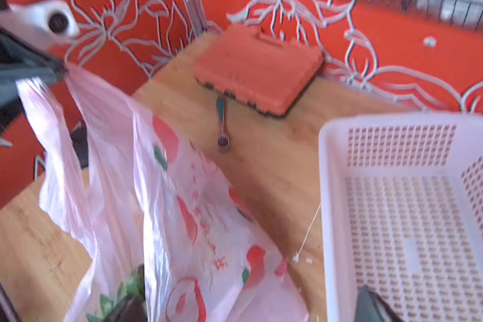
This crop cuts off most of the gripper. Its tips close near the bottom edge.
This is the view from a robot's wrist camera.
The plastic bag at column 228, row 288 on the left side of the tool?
Yes.
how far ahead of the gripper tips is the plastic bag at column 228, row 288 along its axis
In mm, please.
149 mm.
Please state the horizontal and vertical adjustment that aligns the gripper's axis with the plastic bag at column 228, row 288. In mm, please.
24 mm left; 177 mm down.
